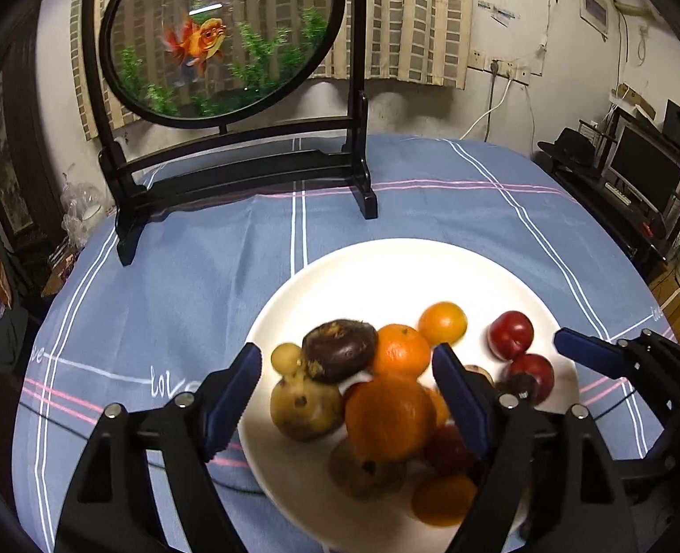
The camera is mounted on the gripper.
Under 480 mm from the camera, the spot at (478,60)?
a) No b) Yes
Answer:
a
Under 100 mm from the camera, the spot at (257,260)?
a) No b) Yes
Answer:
a
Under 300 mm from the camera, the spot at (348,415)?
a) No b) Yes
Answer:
b
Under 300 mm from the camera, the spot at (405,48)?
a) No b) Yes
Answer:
a
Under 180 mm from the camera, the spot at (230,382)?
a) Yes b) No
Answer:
a
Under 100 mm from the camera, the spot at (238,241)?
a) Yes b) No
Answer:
b
